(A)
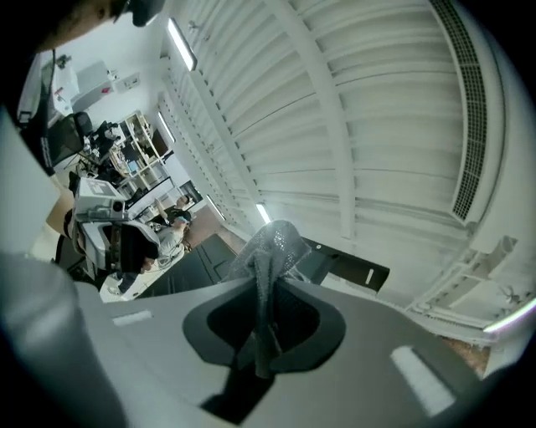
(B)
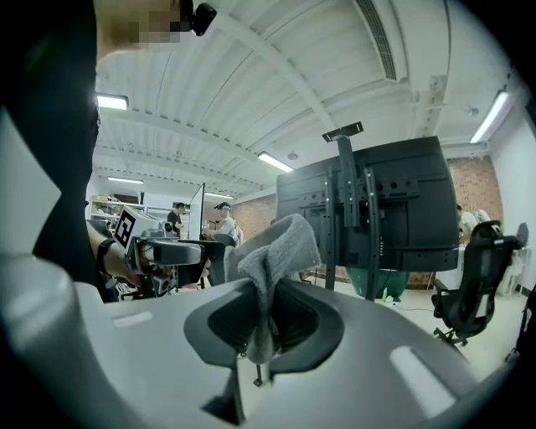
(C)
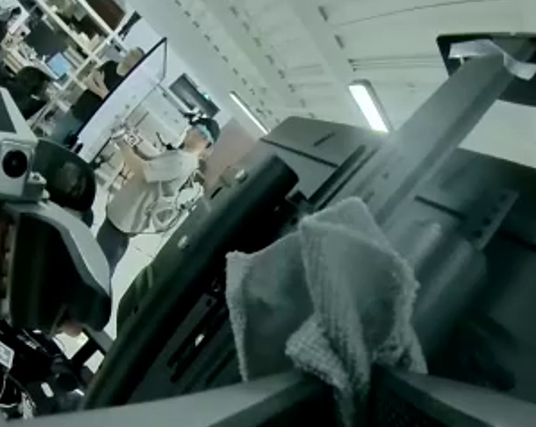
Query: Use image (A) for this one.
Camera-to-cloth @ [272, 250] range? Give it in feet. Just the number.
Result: 0.3
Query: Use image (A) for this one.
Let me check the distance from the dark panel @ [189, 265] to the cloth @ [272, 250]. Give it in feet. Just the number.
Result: 1.9
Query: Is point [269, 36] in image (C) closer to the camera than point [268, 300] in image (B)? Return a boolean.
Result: false
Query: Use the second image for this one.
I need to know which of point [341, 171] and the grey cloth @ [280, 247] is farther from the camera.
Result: point [341, 171]
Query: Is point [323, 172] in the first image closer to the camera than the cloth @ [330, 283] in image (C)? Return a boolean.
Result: false
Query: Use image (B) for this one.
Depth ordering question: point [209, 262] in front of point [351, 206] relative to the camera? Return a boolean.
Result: true
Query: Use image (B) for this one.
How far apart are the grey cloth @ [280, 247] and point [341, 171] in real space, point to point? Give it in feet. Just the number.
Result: 2.7
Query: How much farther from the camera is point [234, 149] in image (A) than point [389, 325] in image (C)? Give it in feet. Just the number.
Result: 6.4
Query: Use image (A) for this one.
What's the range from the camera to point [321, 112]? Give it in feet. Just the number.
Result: 2.9
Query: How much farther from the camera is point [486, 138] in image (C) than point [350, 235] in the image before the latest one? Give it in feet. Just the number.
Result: 2.8
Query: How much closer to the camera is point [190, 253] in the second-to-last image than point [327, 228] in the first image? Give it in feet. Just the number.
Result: 5.4
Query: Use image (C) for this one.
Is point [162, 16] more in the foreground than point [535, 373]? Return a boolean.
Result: false
